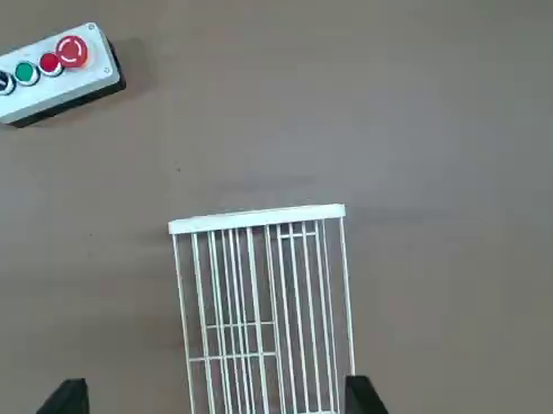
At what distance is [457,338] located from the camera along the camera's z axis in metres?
0.619

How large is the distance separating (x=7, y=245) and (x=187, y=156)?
0.286 metres

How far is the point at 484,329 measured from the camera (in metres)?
0.622

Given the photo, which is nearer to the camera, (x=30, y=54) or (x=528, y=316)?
(x=30, y=54)

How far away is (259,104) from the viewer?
60.7 cm

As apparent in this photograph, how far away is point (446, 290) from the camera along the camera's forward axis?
0.619 m

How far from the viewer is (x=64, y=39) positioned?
514mm

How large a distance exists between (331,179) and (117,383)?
16.44 inches

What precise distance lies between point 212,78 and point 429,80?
298 mm

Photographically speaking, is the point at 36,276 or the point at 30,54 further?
the point at 36,276

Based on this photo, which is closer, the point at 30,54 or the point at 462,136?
the point at 30,54

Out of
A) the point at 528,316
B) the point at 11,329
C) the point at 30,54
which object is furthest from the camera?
the point at 528,316

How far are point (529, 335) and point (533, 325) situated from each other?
0.015 m

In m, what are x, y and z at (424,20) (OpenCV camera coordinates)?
(0.200, -0.253, 0.619)

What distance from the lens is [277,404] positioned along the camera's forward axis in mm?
607

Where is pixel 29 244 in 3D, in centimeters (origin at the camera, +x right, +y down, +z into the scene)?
(-34.9, 5.3, 58.8)

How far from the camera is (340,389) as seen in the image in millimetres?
609

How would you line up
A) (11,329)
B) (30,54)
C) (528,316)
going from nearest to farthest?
1. (30,54)
2. (11,329)
3. (528,316)

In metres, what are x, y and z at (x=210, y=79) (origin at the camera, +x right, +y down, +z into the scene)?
(-0.092, -0.176, 0.603)

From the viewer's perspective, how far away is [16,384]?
0.586 m

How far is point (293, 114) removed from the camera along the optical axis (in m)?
0.609

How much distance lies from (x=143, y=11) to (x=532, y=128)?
55.8cm

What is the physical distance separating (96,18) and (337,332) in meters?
0.550
